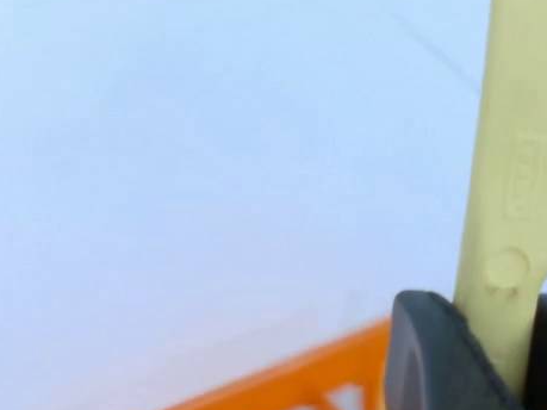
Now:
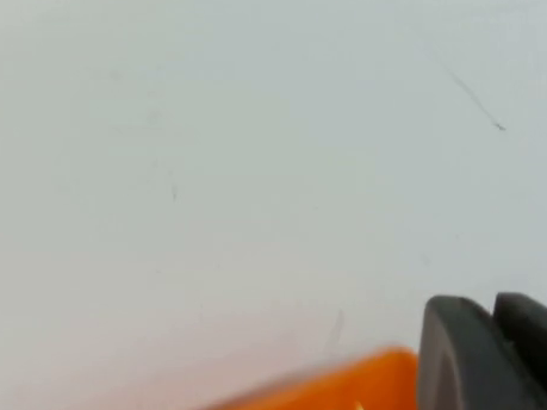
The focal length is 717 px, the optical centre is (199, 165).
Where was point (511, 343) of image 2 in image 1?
on the gripper
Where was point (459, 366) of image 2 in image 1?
on the gripper
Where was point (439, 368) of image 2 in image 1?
on the gripper
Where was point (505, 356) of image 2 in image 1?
on the gripper
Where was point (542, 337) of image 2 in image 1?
on the gripper
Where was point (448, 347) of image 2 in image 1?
on the gripper
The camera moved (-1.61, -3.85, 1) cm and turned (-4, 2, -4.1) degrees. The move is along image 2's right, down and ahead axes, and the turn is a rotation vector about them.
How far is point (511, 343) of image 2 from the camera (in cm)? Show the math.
In image 1: it moves with the camera, so can't triangulate
Estimated depth ~ 9.7 cm
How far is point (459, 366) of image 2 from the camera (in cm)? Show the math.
In image 1: it moves with the camera, so can't triangulate
Estimated depth ~ 8.9 cm
